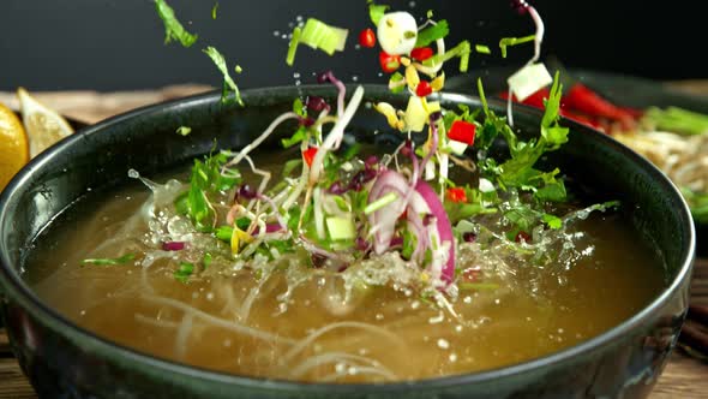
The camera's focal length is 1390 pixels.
Question: Of the lemon slice at (x=41, y=123) and the green herb leaf at (x=226, y=76), which is a longer way from the camera? Answer in a sentence.
Answer: The lemon slice is deeper.

Question: For the log: distance between the lemon slice at (x=41, y=123) and the green herb leaf at (x=226, y=76), in mm? Answer in a sentence.
Answer: I get 183 mm.

Question: Please, the length of the green herb leaf at (x=226, y=76), in mm? Answer in a sentence.
Answer: I'd put the green herb leaf at (x=226, y=76) at 20 mm.

